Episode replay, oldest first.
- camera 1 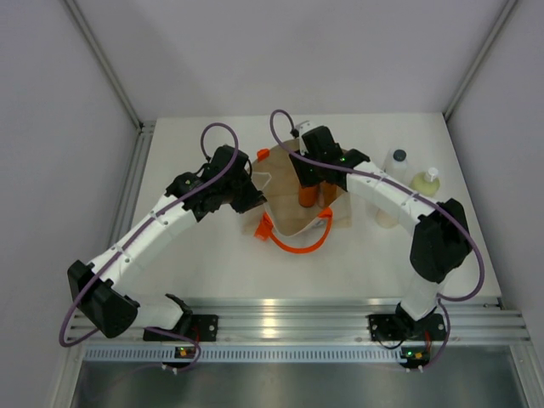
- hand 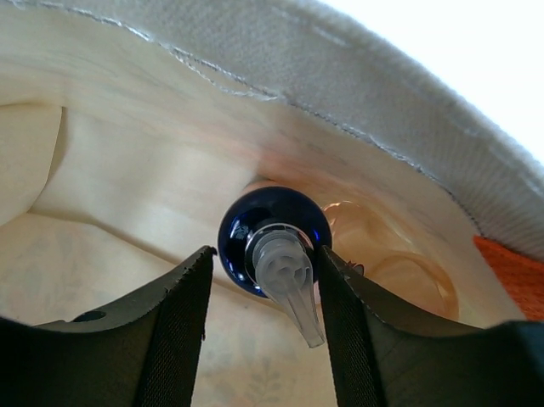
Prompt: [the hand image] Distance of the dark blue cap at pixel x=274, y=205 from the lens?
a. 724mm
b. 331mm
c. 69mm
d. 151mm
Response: d

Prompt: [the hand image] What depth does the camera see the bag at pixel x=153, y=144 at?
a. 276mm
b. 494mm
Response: a

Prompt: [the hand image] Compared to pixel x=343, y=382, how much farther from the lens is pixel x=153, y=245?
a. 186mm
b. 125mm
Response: a

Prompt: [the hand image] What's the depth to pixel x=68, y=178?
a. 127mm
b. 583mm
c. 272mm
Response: c

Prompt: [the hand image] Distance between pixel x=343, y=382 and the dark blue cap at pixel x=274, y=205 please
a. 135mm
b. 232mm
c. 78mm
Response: c

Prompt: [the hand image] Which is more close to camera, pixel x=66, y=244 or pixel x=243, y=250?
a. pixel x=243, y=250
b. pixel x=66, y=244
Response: a

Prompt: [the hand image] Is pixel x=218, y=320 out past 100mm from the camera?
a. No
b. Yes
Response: b

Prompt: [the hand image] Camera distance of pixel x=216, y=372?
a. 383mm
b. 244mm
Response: b

